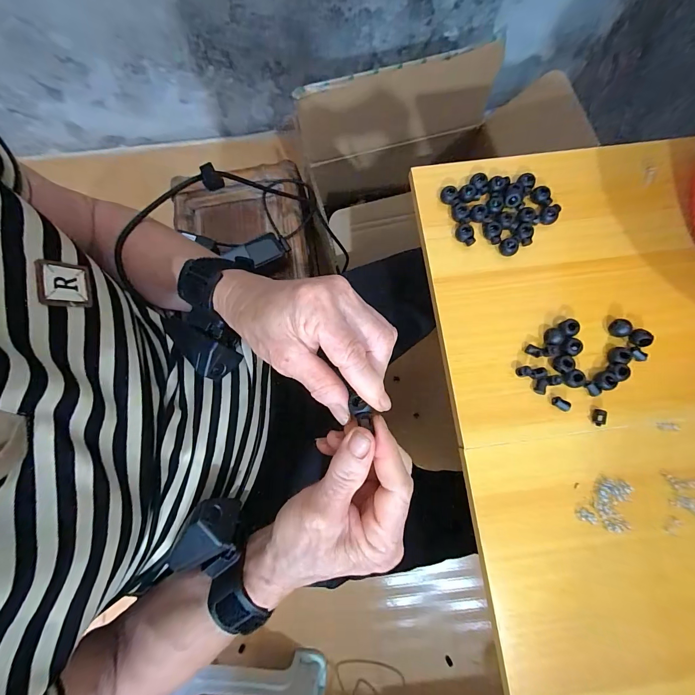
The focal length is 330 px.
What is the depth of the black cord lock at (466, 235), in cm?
33.5
